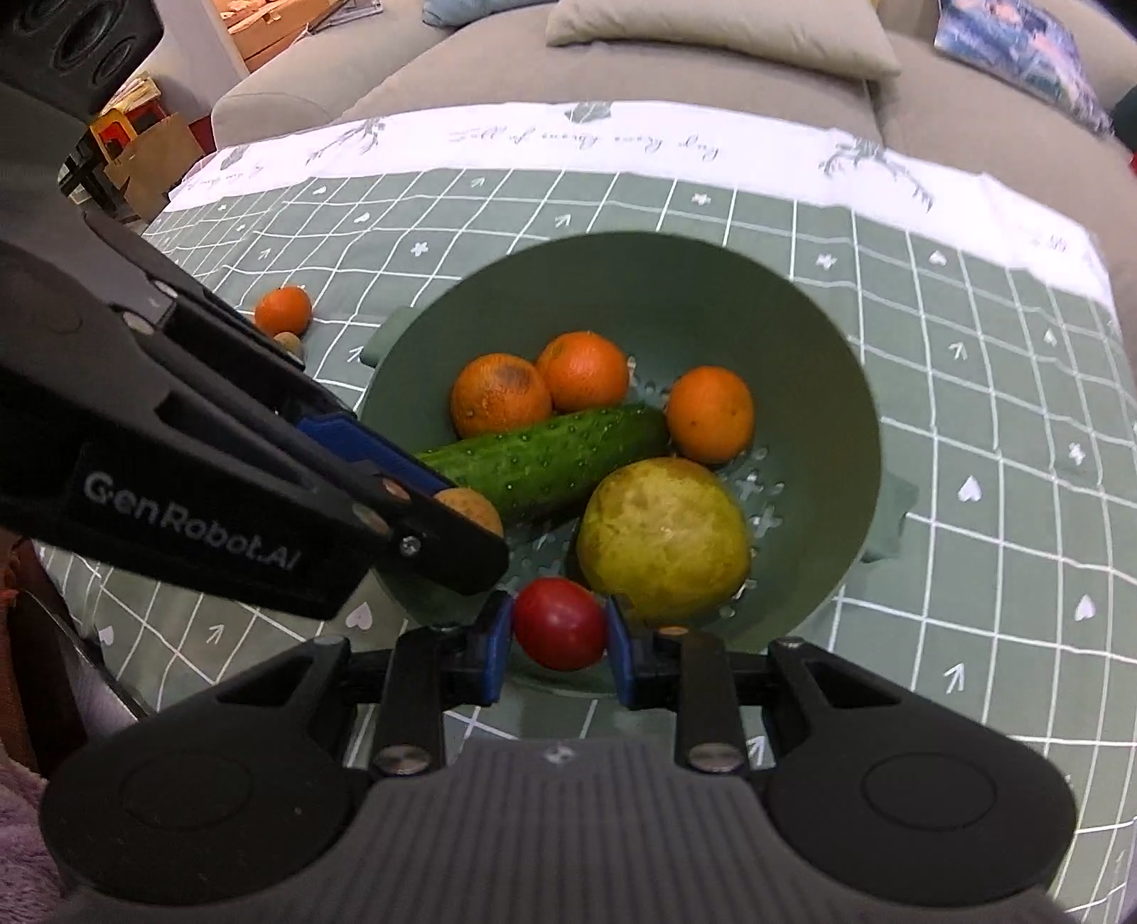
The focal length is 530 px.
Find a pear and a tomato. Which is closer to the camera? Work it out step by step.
Pear: at (665, 541), depth ≈ 18.1 cm
Tomato: at (560, 622), depth ≈ 13.8 cm
Compare the depths: 13.8 < 18.1
Closer to the camera: tomato
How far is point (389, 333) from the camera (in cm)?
21.8
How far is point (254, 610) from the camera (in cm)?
25.8
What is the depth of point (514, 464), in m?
0.192
